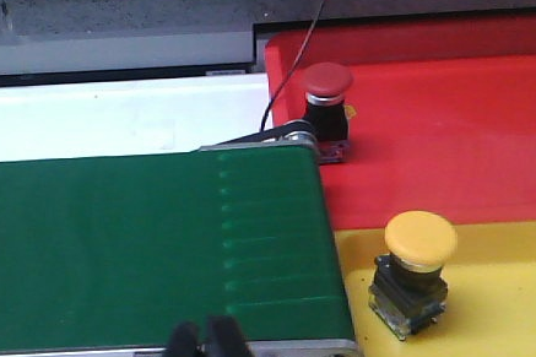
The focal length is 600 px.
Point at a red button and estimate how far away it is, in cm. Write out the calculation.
Location: (326, 79)
Opposite edges: (303, 80), (352, 80)
Apparent size = 352 - 303 = 49 px
True size ~ 3.5 cm
Distance = focal length * true size / apparent size = 600 * 3.5 / 49 = 42.9 cm
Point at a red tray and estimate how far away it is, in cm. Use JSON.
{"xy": [474, 124], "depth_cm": 50.8}
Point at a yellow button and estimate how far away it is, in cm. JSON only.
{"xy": [418, 236], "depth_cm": 32.8}
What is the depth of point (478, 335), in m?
0.367
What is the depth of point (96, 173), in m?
0.395
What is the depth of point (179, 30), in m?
0.553
